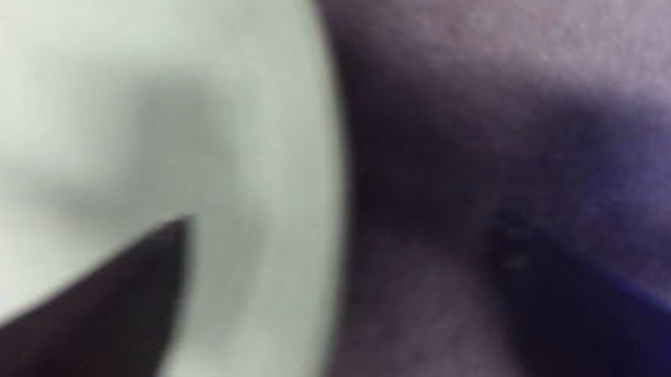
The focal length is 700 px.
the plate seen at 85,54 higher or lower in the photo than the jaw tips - higher
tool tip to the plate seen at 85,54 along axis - 2 in
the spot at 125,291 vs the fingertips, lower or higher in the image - lower
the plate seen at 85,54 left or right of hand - left
